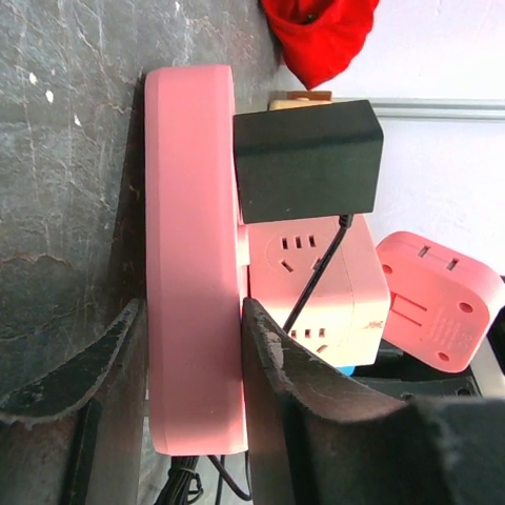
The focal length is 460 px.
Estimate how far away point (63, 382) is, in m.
0.084
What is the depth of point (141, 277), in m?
0.184
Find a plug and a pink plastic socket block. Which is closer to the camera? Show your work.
Plug: at (337, 328), depth: about 17.6 cm
Pink plastic socket block: at (198, 258), depth: about 13.9 cm
Depths: 13.9 < 17.6
Answer: pink plastic socket block
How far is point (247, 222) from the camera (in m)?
0.172
